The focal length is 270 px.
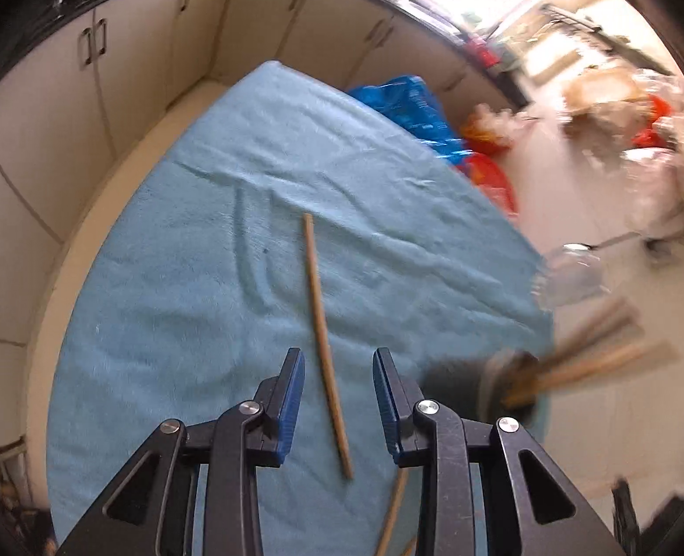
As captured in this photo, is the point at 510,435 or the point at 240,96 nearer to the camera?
the point at 510,435

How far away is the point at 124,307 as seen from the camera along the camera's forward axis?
148mm

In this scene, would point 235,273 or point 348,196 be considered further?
point 348,196

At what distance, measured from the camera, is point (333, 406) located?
202 mm

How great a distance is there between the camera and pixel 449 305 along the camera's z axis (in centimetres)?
29.7

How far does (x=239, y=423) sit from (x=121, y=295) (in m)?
0.159

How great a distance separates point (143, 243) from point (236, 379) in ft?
0.420

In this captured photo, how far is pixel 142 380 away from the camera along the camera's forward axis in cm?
14.1

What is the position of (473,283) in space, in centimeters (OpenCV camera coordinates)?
(17.6, 0.7, 33.1)

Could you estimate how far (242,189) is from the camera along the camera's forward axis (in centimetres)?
22.0

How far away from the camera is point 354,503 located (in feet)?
0.590

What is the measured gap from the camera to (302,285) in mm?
222

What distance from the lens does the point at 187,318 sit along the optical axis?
0.562 ft

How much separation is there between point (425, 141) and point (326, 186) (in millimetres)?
386

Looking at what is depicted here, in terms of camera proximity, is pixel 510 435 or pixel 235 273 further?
pixel 235 273

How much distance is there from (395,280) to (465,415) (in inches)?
5.79

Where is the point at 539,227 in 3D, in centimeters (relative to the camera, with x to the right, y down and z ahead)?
(64.6, -17.0, 69.7)
